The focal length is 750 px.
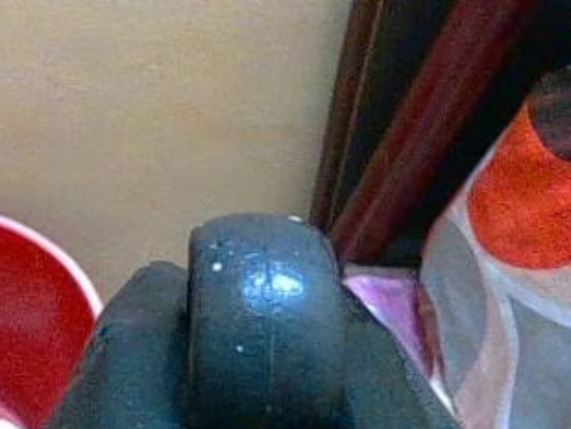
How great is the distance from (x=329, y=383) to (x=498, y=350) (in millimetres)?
479

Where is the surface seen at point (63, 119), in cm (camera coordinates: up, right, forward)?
(8.2, -19.0, 62.8)

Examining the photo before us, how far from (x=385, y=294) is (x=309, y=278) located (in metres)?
0.559

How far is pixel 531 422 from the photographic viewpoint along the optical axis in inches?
18.94

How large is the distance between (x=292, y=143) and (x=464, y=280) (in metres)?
0.220

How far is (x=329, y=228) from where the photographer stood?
69.5 cm

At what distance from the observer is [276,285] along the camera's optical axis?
6.6 centimetres

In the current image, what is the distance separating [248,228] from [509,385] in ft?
1.531

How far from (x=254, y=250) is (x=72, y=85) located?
0.576 metres

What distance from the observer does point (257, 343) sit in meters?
0.063

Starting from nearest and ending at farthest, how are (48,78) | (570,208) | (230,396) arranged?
(230,396) → (570,208) → (48,78)

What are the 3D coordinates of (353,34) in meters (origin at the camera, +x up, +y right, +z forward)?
(0.135, 0.049, 0.589)

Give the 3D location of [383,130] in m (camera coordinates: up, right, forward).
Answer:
(0.067, 0.077, 0.632)

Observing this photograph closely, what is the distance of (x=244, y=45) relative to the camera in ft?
2.024

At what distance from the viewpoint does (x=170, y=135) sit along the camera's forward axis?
0.665 metres

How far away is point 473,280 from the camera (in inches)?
21.52

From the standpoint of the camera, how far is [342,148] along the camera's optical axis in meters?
0.657

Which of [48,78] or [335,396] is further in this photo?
[48,78]

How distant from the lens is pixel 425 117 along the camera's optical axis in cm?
56.2

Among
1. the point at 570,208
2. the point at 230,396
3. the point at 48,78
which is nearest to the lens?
the point at 230,396

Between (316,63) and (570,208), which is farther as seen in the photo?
(316,63)

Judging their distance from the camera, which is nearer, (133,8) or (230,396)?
(230,396)

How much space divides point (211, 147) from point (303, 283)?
24.54 inches
